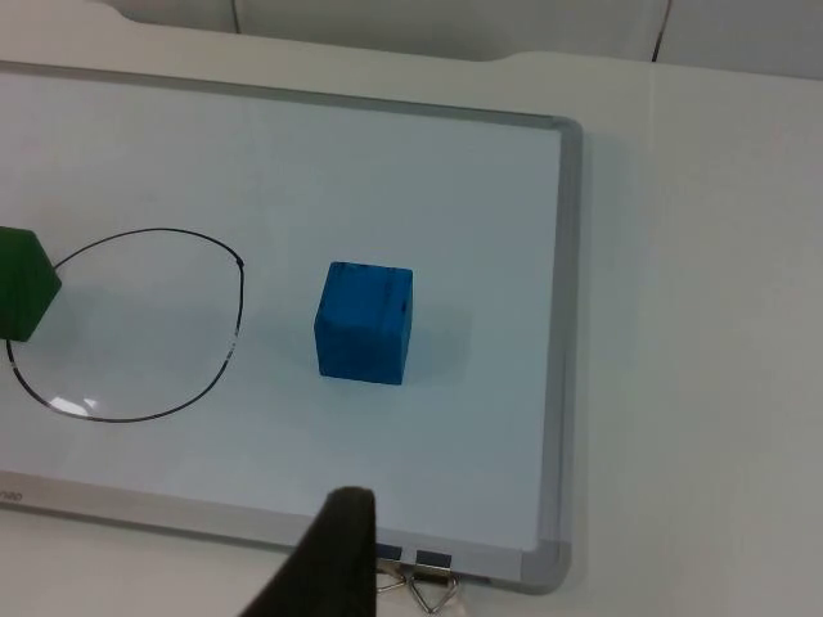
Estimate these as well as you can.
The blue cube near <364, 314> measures 54 mm across.
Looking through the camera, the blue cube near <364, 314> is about 437 mm away.
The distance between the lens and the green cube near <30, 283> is 463 mm.
